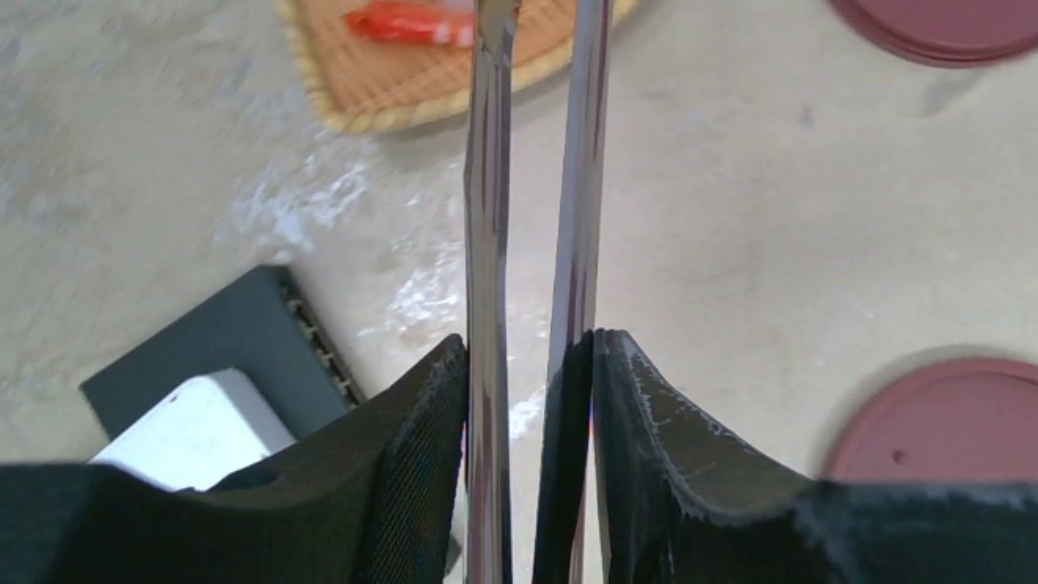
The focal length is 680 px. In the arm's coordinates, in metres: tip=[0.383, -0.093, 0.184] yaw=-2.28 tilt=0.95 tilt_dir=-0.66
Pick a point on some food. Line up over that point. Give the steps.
Food: at (397, 21)
Spot straight below the gripper: (582, 319)
Error right in the image ≈ -0.081 m
Error up in the image ≈ 0.131 m
Image right, in the arm's axes = (cos(yaw), sin(yaw)) = (cos(-2.28), sin(-2.28)) = (-0.651, -0.759)
Image up, in the arm's axes = (-sin(yaw), cos(yaw)) = (0.759, -0.651)
Move = error right · image right + error up · image up = -0.081 · (-0.651, -0.759) + 0.131 · (0.759, -0.651) = (0.152, -0.024) m
New position = tip + move = (0.383, -0.093) + (0.152, -0.024) = (0.535, -0.117) m
Distance to move = √(0.152² + (-0.024)²) = 0.154 m
Lined up already (within 0.02 m)? 0.154 ≥ 0.02, so no
